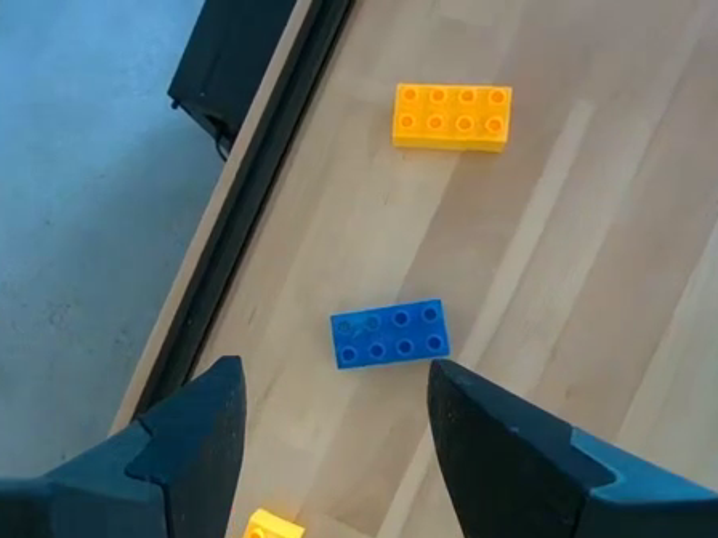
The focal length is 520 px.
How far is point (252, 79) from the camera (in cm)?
71.9
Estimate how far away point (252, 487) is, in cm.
32.6
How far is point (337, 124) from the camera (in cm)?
33.0
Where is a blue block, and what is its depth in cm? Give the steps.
Pixel: (391, 333)
Edge pixels: (332, 343), (445, 328)
Span in the image = sqrt((445 - 332)^2 + (343 - 328)^2) = 114 px
Real span ≈ 6.4 cm
Distance from the camera = focal length * real span / span in the image = 520 * 6.4 / 114 = 29.2 cm
